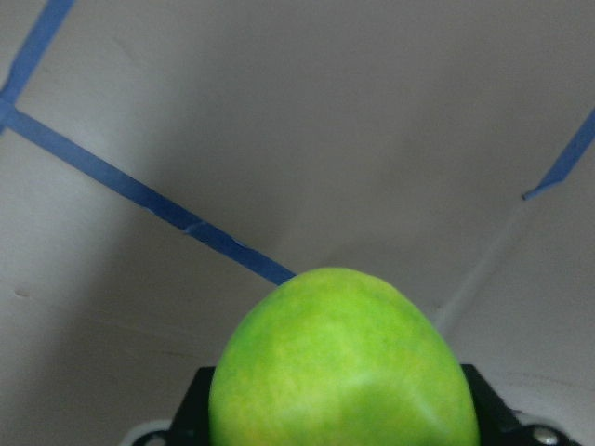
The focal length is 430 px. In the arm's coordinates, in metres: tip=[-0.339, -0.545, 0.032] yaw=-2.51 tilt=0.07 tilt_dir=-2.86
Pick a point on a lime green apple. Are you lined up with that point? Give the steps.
Lime green apple: at (336, 361)
Going straight down, the gripper lands at: (333, 379)
Error right in the picture ≈ -0.002 m
Error up in the picture ≈ 0.016 m
Picture right, in the arm's axes = (cos(yaw), sin(yaw)) = (cos(-2.51), sin(-2.51)) = (-0.807, -0.590)
Picture up, in the arm's axes = (-sin(yaw), cos(yaw)) = (0.590, -0.807)
Move = error right × picture right + error up × picture up = -0.002 × (-0.807, -0.590) + 0.016 × (0.590, -0.807) = (0.011, -0.012) m
Target = tip + move = (-0.339, -0.545) + (0.011, -0.012) = (-0.328, -0.557) m
Distance to move = √(0.011² + (-0.012)²) = 0.016 m
Lined up (within 0.02 m)? 0.016 < 0.02, so yes
